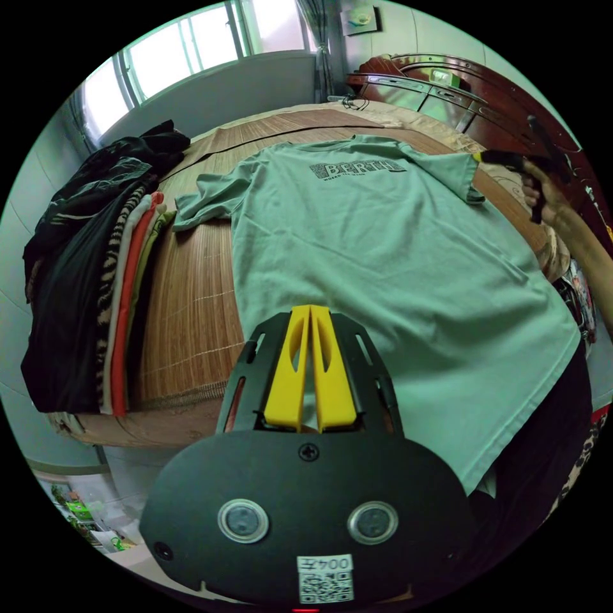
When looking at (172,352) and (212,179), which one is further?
(212,179)

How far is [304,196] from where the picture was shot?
270 mm

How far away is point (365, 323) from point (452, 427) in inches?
6.25

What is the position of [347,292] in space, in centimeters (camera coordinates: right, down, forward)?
(4.1, -2.1, 18.8)

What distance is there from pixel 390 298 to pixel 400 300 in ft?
0.036

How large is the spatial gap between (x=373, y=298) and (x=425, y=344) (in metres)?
0.076

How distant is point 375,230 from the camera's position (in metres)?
0.224

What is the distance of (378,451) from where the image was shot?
0.045m

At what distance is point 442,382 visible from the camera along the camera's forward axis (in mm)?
156

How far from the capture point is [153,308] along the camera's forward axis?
21.2 centimetres

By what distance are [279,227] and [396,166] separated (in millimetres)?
333

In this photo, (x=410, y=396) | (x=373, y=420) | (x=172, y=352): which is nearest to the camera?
(x=373, y=420)

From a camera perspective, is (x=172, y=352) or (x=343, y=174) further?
(x=343, y=174)

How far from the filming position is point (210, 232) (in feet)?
0.842

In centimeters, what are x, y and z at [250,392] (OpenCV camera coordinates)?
(-2.4, 3.3, 6.7)

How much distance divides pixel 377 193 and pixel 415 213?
76 mm

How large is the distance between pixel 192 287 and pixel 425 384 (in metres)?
0.308

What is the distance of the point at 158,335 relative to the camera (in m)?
0.193

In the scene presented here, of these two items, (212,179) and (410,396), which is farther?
(212,179)

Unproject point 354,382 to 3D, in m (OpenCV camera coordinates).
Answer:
(0.020, 0.030, 0.072)

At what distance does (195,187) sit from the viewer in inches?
13.87

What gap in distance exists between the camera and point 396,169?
30.0 centimetres

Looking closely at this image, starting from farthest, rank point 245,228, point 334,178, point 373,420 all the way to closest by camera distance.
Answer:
1. point 334,178
2. point 245,228
3. point 373,420
